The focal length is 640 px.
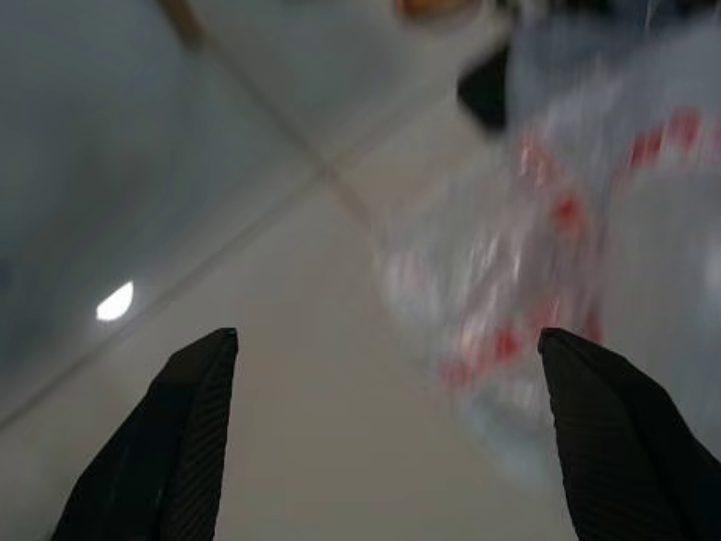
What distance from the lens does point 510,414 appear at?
27.31 inches

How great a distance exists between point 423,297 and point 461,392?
0.11 meters

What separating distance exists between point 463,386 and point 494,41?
464 millimetres

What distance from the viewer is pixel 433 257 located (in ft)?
2.43

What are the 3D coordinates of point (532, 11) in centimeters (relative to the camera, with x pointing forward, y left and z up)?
(87.0, -23.0, 34.8)

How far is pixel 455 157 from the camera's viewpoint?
2.657 ft

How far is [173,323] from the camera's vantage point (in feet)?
2.35

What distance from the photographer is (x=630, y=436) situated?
84mm

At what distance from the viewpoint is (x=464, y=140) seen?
81.7 cm

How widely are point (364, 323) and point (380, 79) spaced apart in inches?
12.63

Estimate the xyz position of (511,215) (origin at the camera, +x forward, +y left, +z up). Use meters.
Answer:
(0.744, -0.173, 0.063)

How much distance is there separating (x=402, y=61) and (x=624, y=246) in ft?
1.33

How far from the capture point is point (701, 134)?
584 mm

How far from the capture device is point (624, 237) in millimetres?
571

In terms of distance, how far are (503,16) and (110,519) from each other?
0.91 m

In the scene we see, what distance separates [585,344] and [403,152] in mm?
713

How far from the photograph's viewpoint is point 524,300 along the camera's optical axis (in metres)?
0.72

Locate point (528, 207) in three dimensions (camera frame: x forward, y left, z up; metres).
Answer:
(0.744, -0.192, 0.072)
